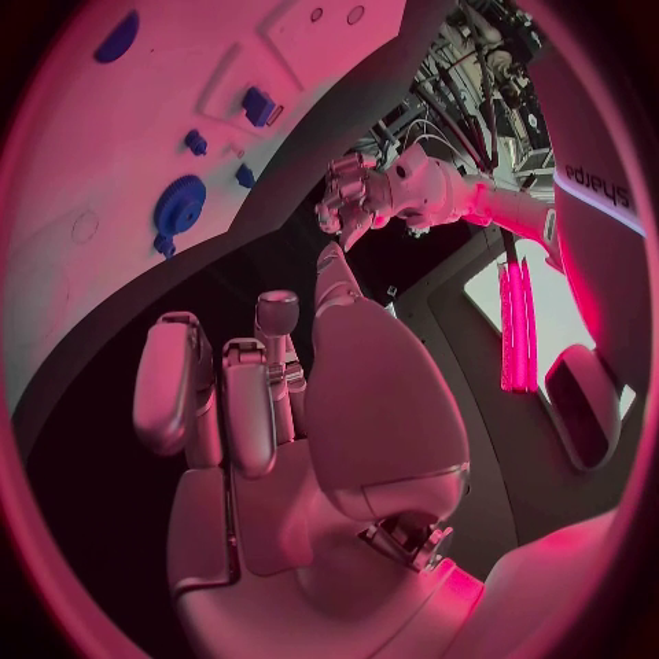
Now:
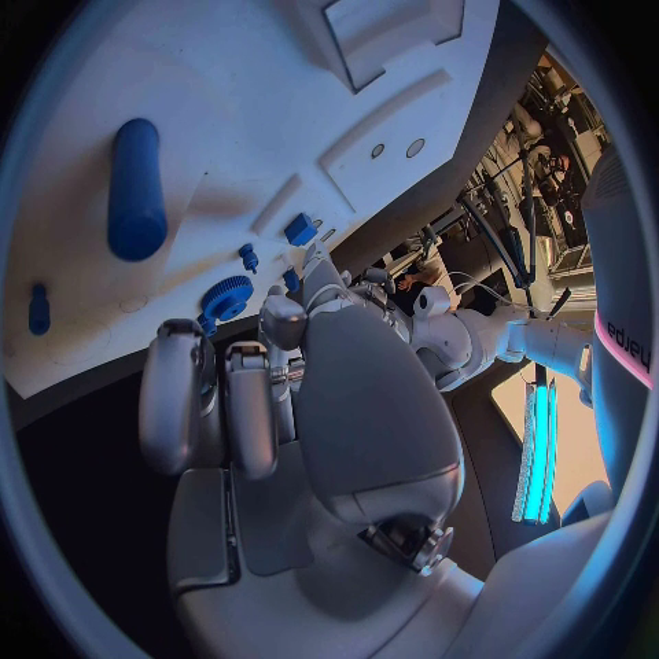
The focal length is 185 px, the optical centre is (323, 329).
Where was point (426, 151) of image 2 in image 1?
[367, 20]
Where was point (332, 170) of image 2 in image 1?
[273, 34]
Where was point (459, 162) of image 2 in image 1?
[406, 42]
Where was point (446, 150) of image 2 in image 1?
[391, 25]
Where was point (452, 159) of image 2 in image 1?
[398, 37]
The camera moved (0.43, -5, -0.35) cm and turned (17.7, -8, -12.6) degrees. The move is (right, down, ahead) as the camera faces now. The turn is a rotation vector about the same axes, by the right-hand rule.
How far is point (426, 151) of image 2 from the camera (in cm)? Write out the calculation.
Same point in image 1: (367, 20)
Lens distortion: too large to triangulate
Depth: about 13.8 cm
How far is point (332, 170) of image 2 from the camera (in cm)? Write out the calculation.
Same point in image 1: (273, 34)
Lens distortion: too large to triangulate
Depth: about 11.4 cm
